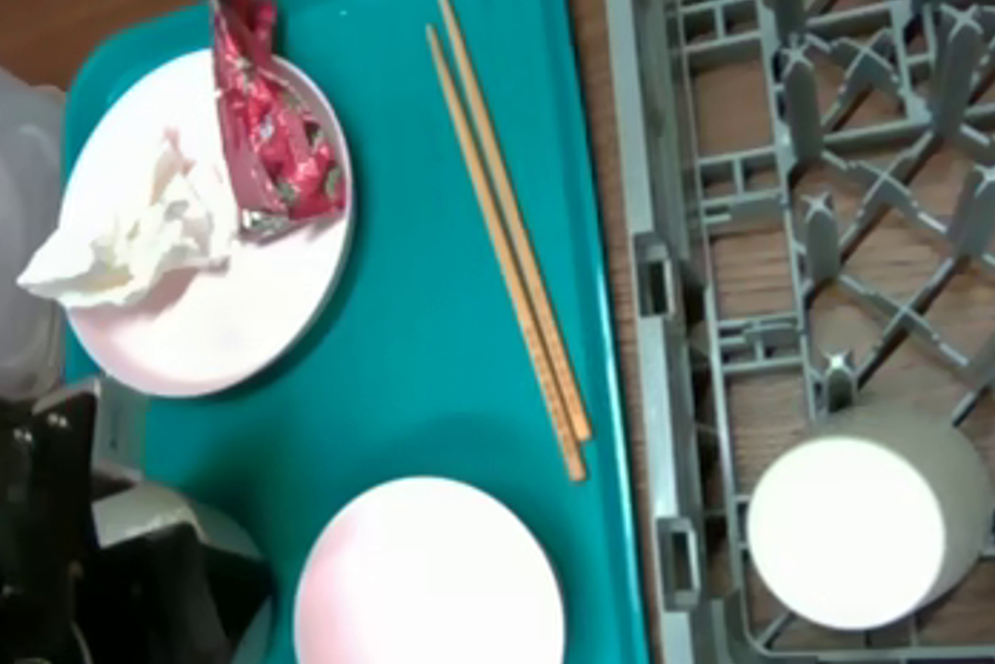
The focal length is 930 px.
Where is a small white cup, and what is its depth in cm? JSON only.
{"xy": [870, 510], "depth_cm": 26.2}
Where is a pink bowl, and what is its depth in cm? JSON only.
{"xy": [433, 596], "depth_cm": 41.2}
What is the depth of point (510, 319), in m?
0.43
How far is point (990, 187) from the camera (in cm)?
28.6
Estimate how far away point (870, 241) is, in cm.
38.1
